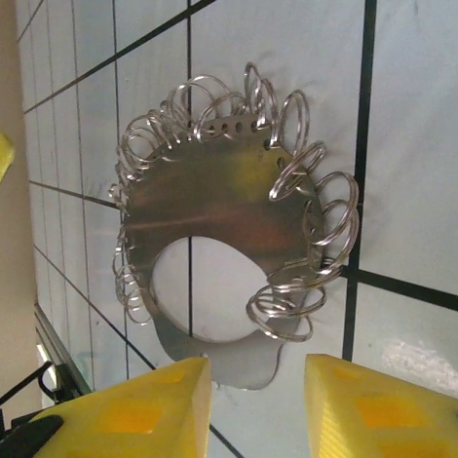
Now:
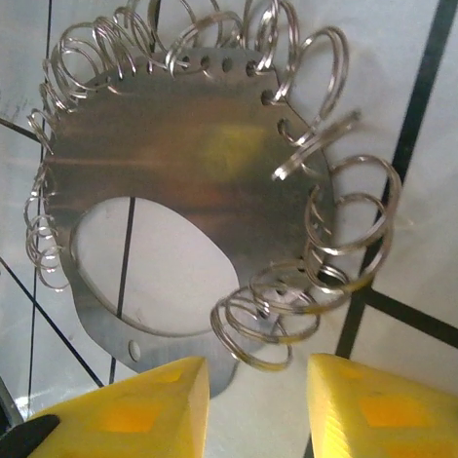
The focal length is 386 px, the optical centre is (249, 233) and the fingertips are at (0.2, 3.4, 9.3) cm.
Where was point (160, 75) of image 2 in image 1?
[196, 142]
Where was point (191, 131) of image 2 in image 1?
[221, 178]
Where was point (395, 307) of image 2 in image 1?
[376, 279]
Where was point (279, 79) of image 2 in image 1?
[272, 130]
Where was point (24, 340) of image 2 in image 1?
[122, 377]
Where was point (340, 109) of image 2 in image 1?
[308, 143]
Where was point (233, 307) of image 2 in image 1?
[262, 302]
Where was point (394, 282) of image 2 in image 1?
[373, 260]
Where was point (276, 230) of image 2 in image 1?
[287, 239]
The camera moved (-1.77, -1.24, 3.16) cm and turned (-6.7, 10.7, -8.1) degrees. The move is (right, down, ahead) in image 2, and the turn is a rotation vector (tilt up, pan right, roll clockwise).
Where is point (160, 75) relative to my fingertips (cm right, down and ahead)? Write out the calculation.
Match in image 1: (196, 142)
Lens distortion: small
Without the rotation = (196, 142) rotated by (6.7, -10.7, 8.1) degrees = (134, 75)
Parallax in x = 134 - 160 = -26 px
Pixels from centre = 134 - 249 = -115 px
Depth = (focal length * move right - pixels from centre * move ahead) / parallax = (386 * (-1.77) - (-115) * 3.16) / (-26) = (-683.22 - (-363.4)) / (-26) = -319.82 / (-26) = 12.3 cm
Right of the camera = (x - centre x) * depth / focal length = (160 - 249) * 12.3 / 386 = -2.8 cm
Down from the camera = (y - centre y) * depth / focal length = (75 - 233) * 12.3 / 386 = -5.0 cm
From the fingertips = (right, down, depth) - fingertips = (-2.8, -5.0, 12.3) - (0.2, 3.4, 9.3) = (-3.0, -8.4, 3.0) cm
Between the fingers? no
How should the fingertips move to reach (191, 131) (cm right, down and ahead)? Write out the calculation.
Match in image 1: (221, 178)
Lens distortion: small
Without the rotation = (221, 178) rotated by (6.7, -10.7, 8.1) degrees = (157, 120)
Parallax in x = 157 - 191 = -34 px
Pixels from centre = 157 - 249 = -92 px
Depth = (focal length * move right - pixels from centre * move ahead) / parallax = (386 * (-1.77) - (-92) * 3.16) / (-34) = (-683.22 - (-290.72)) / (-34) = -392.5 / (-34) = 11.5 cm
Right of the camera = (x - centre x) * depth / focal length = (191 - 249) * 11.5 / 386 = -1.7 cm
Down from the camera = (y - centre y) * depth / focal length = (131 - 233) * 11.5 / 386 = -3.0 cm
From the fingertips = (right, down, depth) - fingertips = (-1.7, -3.0, 11.5) - (0.2, 3.4, 9.3) = (-1.9, -6.4, 2.2) cm
Between the fingers? no
